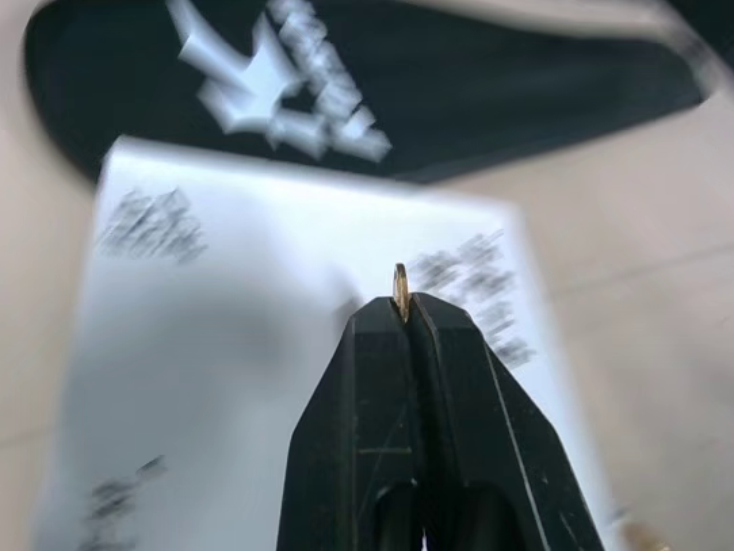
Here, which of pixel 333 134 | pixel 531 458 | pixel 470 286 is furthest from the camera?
pixel 333 134

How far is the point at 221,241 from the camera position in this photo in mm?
112

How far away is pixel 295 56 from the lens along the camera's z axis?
0.37 metres

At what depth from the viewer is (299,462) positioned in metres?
0.06

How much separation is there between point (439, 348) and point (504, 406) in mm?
12

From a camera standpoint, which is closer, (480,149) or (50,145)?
(50,145)

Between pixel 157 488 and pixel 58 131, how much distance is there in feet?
0.89

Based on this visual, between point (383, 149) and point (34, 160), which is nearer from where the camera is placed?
point (34, 160)

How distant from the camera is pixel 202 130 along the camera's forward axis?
0.31 m

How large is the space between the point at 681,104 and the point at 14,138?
1.953 ft

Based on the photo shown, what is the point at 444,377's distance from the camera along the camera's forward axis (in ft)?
0.22

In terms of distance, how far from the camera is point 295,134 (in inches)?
13.19

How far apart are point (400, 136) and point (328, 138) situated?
5.5 centimetres

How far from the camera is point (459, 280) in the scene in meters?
0.15

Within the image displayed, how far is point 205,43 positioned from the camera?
0.35m

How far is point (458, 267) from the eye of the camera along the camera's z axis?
155 mm

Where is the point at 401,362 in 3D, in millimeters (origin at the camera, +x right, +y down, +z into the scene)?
(5, 11, 71)

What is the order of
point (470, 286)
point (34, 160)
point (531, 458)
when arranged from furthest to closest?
point (34, 160) → point (470, 286) → point (531, 458)

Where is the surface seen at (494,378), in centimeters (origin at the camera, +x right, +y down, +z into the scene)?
(1.7, 1.3, 6.9)

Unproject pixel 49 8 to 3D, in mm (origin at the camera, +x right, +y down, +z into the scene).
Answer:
(-208, -176, 344)

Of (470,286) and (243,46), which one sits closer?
(470,286)
